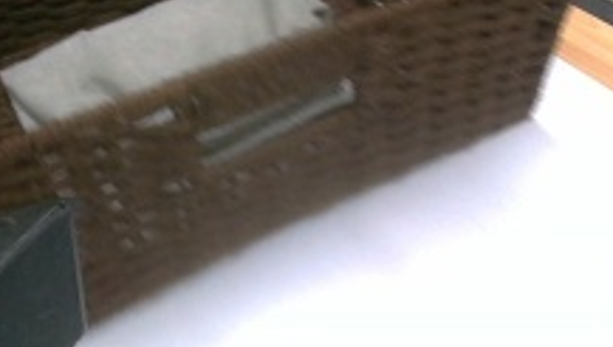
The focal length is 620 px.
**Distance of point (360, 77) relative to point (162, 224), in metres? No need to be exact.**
~0.11 m

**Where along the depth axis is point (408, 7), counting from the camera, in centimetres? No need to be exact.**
Roughly 28 cm.

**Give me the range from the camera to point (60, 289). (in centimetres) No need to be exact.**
Point (60, 289) sits about 9 cm away.

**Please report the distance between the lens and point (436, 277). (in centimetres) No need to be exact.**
32 cm from the camera.

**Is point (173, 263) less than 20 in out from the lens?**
Yep

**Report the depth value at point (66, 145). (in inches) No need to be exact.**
The camera is 9 in from point (66, 145).

